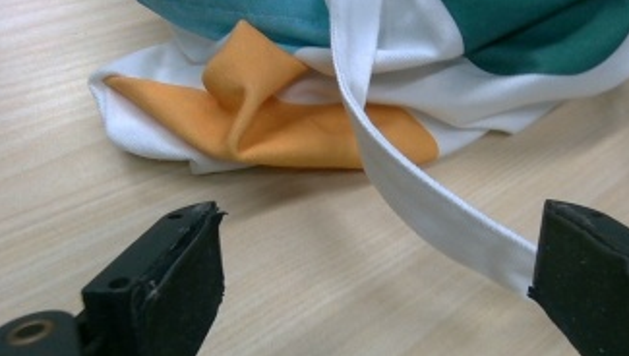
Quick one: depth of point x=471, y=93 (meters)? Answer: About 0.187 meters.
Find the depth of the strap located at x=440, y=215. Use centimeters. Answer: About 13.6 centimeters.
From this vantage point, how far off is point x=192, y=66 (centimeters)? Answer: About 20.8 centimeters.
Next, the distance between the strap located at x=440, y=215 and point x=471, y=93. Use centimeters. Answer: About 7.8 centimeters.
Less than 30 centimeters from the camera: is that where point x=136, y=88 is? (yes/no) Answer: Yes.
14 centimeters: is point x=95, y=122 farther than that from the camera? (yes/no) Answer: Yes.
